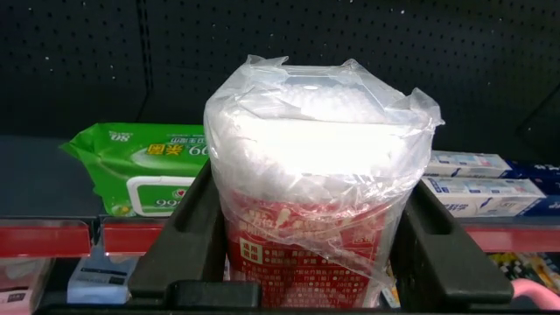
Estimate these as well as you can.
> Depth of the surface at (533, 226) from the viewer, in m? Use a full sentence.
Seen from the camera, the surface at (533, 226) lies at a depth of 0.427 m.
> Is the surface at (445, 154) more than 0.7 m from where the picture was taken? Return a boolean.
False
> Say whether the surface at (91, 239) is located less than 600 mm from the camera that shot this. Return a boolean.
True
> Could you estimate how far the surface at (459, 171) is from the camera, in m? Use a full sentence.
The distance from the camera to the surface at (459, 171) is 0.417 m.
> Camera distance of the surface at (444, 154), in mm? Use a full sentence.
The camera sees the surface at (444, 154) at a depth of 434 mm.
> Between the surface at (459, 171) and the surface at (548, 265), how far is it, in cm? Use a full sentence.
A straight line from the surface at (548, 265) to the surface at (459, 171) would be 81.5 cm long.
